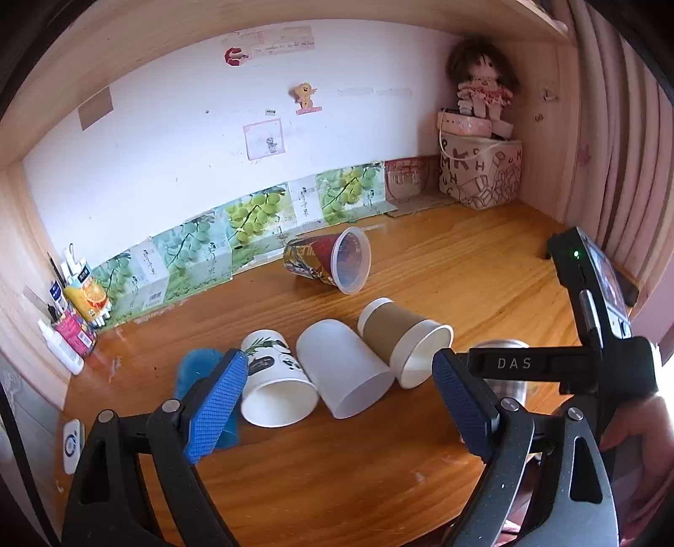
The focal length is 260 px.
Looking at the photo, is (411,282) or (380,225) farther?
(380,225)

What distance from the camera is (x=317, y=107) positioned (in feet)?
1.346

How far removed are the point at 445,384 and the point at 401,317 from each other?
0.490 feet

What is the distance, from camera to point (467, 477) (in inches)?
6.20

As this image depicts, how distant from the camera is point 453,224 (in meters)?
0.478

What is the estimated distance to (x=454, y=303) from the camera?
0.320 metres

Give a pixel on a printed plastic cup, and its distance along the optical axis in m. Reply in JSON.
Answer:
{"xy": [333, 261], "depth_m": 0.311}

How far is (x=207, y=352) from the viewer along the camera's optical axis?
0.251 m

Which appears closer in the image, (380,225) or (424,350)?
(424,350)

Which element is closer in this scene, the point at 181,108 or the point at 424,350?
the point at 424,350

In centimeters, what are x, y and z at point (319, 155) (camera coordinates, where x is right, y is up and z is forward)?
(-3.5, 25.1, 47.0)

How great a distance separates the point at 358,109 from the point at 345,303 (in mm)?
386

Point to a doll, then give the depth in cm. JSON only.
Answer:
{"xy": [483, 92], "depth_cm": 38.5}

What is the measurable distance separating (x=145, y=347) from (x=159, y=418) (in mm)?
375

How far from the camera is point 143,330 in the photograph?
1.176ft

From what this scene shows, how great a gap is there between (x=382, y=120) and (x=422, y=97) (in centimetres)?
12.5

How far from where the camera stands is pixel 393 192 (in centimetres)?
57.5

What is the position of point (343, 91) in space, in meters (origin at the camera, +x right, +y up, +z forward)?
(0.012, 0.368, 0.405)

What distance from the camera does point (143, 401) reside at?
0.251 meters
